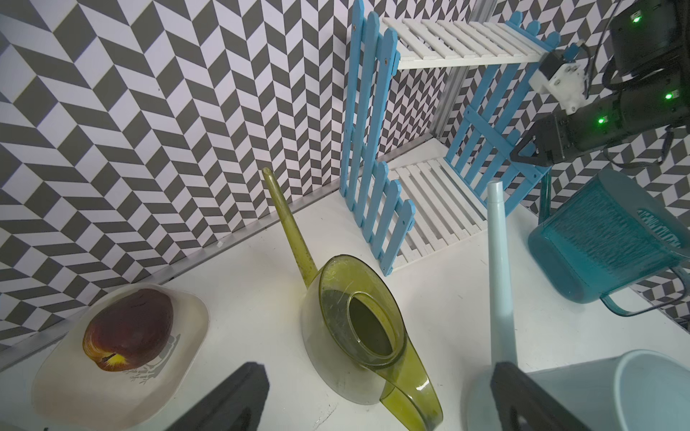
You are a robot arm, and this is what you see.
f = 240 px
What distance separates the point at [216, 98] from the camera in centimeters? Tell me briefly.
Its depth is about 29.6 centimeters.
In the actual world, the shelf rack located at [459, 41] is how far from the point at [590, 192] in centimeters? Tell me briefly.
It comes to 32.2 centimeters.
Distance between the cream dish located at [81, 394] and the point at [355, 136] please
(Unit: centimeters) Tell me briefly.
Looks like 46.2 centimeters.
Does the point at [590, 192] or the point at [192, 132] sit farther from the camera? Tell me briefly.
That's the point at [590, 192].
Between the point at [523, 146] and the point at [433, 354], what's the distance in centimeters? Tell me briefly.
About 35.2 centimeters apart.
